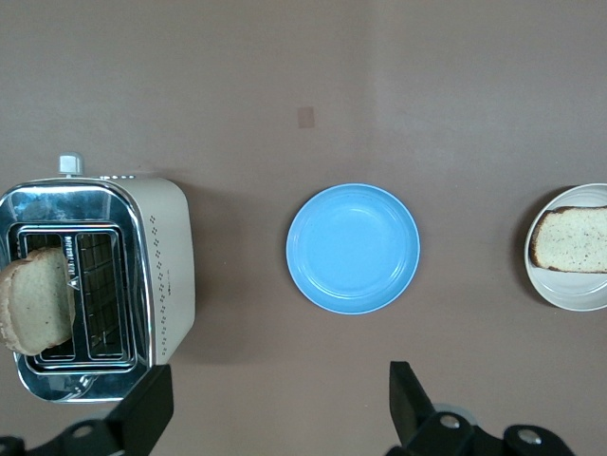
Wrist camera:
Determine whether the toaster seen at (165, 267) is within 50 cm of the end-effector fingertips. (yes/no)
yes
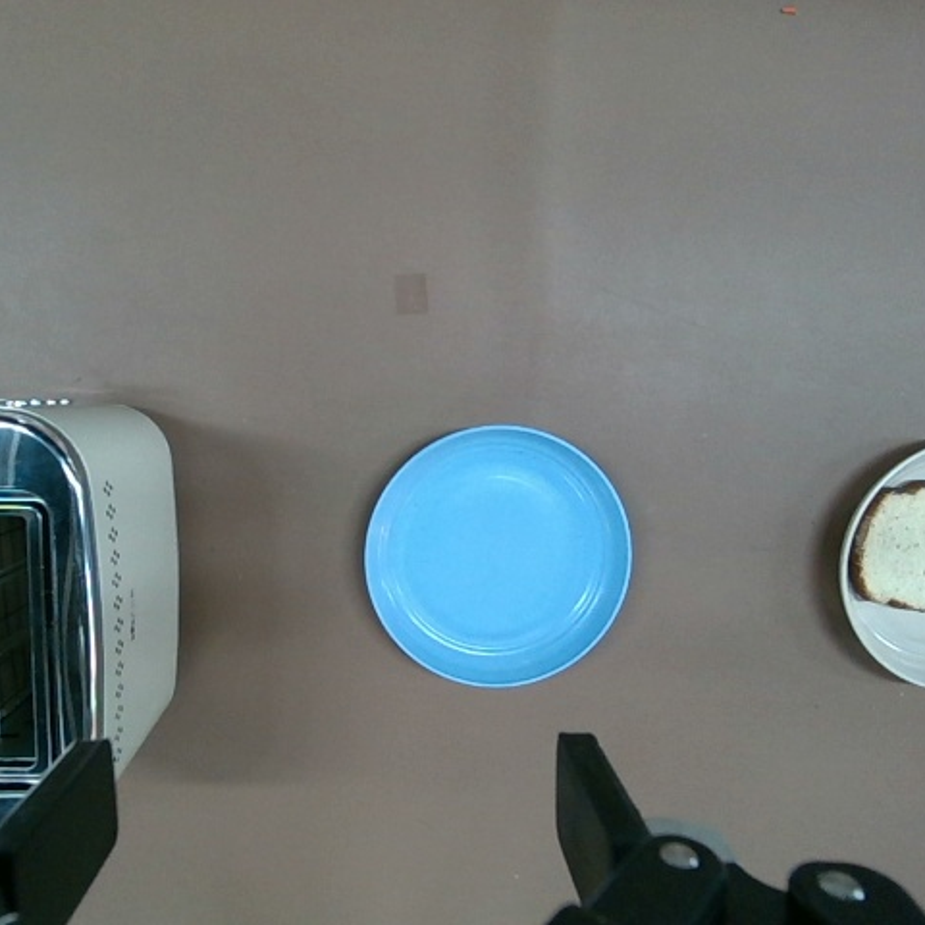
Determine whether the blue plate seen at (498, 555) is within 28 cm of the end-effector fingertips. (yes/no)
no
